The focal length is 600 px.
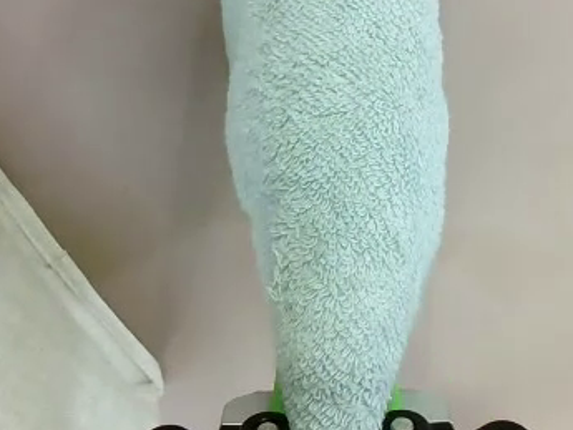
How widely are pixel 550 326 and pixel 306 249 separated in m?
0.298

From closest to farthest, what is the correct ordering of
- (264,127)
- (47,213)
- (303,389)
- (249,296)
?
(303,389), (264,127), (47,213), (249,296)

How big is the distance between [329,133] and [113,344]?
0.696 ft

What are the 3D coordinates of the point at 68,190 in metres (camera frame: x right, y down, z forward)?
(-0.106, -0.011, 0.281)

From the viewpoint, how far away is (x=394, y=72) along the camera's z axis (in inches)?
5.14

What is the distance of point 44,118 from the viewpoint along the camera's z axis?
0.264 metres

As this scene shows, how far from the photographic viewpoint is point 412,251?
0.120m

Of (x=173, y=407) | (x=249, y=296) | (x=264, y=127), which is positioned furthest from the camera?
(x=173, y=407)

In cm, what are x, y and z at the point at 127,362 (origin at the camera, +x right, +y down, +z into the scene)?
(-8.3, 7.6, 29.9)

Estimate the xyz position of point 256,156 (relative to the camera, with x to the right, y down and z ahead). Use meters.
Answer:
(-0.007, -0.012, 0.130)

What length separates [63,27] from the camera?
24.6 cm

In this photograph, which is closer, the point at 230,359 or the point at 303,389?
the point at 303,389

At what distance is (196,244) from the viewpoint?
30.2 cm

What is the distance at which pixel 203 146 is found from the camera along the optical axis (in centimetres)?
27.9

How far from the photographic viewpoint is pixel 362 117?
0.125 metres

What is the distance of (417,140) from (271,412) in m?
0.065

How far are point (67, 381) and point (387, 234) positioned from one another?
180 millimetres

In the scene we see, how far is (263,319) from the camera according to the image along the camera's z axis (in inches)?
12.86

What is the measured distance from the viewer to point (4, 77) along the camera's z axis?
9.94 inches

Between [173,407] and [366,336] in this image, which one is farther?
[173,407]

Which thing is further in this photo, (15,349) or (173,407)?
(173,407)

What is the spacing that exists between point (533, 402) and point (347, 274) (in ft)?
1.127

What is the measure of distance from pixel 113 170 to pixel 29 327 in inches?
3.38
